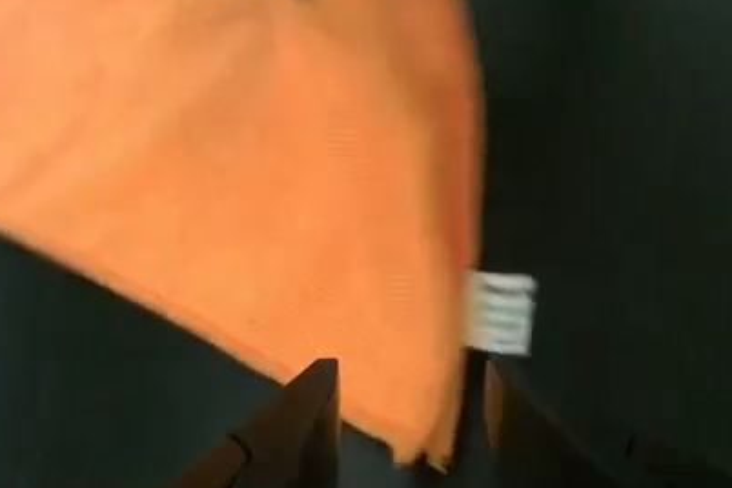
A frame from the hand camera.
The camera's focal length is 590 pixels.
| gripper tip distance to the small white tag | 87 mm |
